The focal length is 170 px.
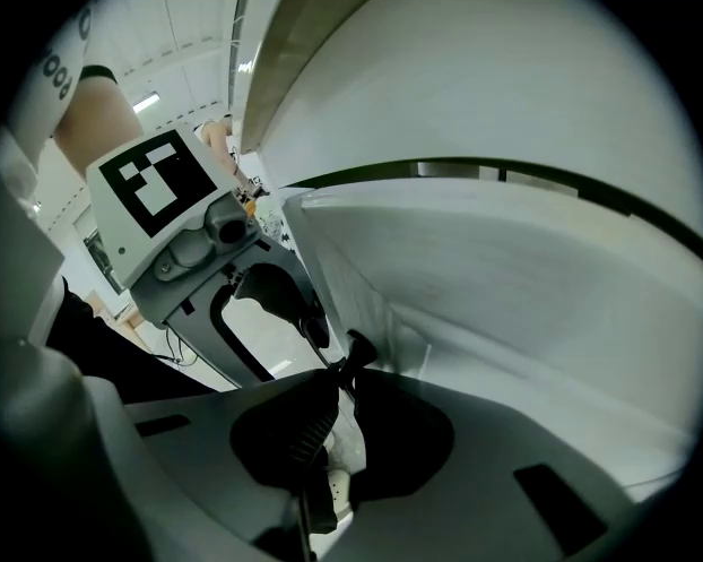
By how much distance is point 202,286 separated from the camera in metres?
0.09

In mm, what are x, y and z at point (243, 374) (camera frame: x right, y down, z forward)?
(-70, 61, 91)

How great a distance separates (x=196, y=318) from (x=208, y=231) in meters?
0.05

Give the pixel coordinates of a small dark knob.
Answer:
(356, 348)

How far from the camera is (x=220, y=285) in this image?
0.315 ft

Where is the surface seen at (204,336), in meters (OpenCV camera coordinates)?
(-0.091, 0.034, 0.082)

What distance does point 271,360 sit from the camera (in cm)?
78.6

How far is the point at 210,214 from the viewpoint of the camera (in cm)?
8.0

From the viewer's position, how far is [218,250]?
9.2cm

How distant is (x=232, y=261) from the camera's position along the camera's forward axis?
0.10 meters

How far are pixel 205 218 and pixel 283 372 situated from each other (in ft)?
2.74

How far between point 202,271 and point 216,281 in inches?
0.42

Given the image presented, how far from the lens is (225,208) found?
0.09 meters

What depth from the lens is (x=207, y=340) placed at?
3.25 inches
